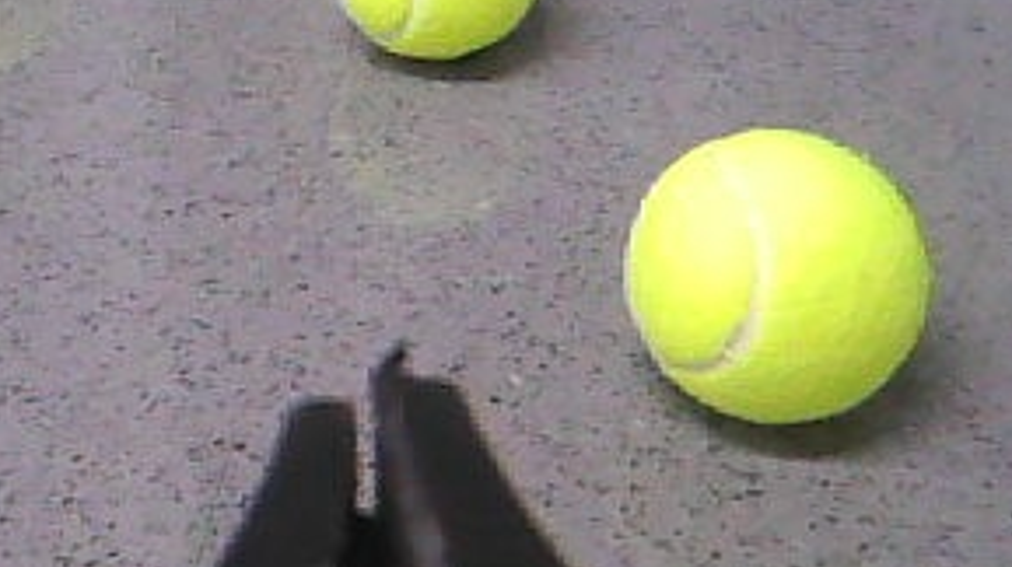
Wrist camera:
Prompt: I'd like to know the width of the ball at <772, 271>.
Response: 0.066 m

